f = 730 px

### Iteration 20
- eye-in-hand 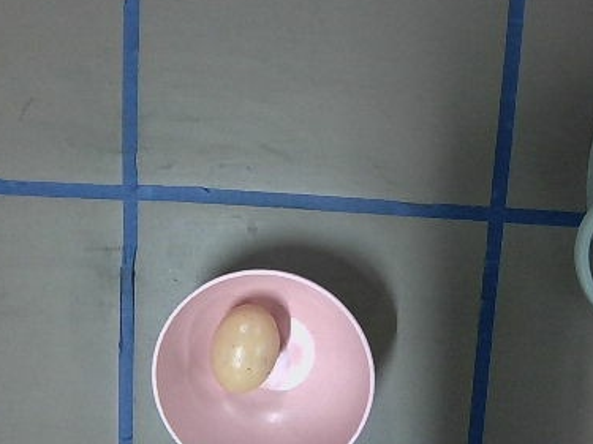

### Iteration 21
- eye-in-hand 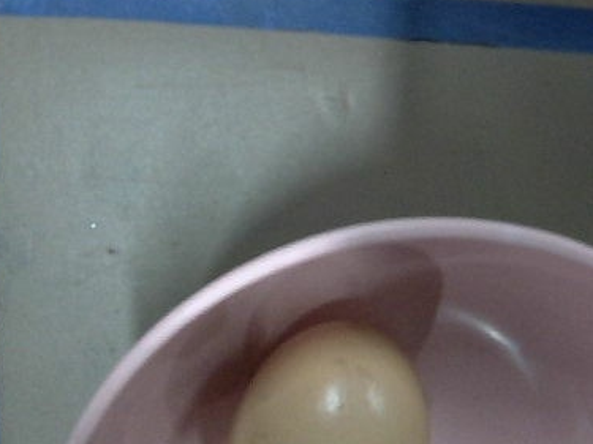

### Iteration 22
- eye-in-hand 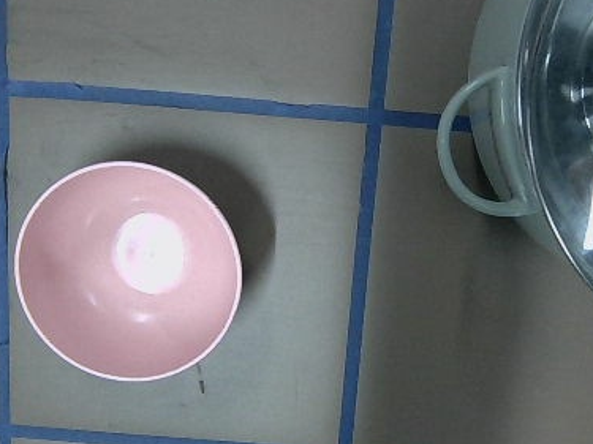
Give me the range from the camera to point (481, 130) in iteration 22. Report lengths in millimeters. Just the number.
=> 405
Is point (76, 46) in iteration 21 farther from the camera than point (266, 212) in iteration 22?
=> no
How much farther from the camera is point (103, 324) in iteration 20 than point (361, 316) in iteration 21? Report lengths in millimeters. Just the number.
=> 341
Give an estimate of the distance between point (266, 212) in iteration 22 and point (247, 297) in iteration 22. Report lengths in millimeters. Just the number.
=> 60
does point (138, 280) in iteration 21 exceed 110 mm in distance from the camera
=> yes
